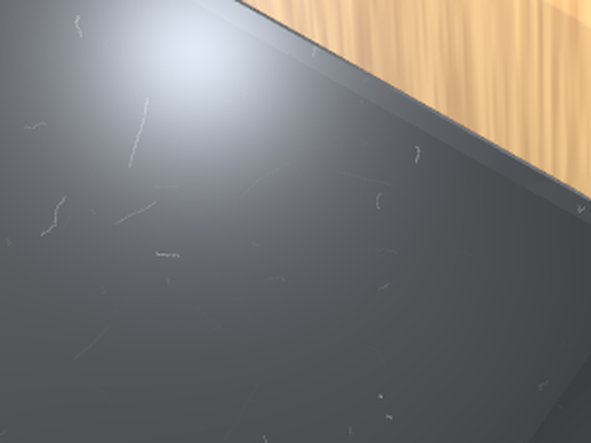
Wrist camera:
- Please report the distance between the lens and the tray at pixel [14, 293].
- The tray at pixel [14, 293] is at a depth of 204 mm.
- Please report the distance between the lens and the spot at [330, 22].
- The spot at [330, 22] is at a depth of 195 mm.
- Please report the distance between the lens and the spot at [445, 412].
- The spot at [445, 412] is at a depth of 220 mm.
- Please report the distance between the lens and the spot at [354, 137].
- The spot at [354, 137] is at a depth of 200 mm.
